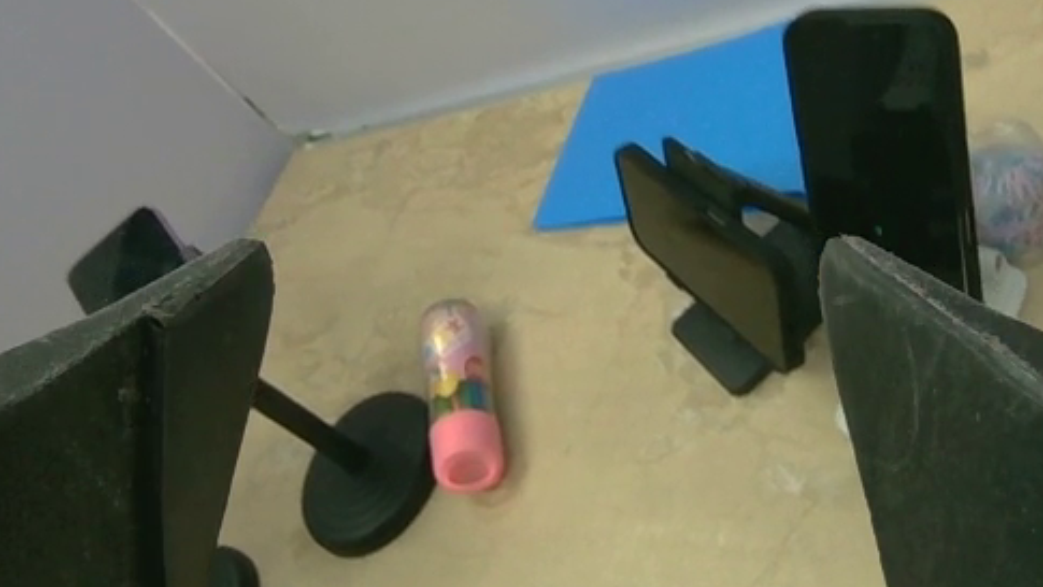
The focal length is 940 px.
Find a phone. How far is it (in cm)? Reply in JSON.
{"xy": [869, 59], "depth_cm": 38.6}
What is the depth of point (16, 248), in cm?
79.8
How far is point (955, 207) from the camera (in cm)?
38.9
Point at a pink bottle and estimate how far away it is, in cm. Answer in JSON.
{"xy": [459, 366], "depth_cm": 59.2}
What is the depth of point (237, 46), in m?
0.944
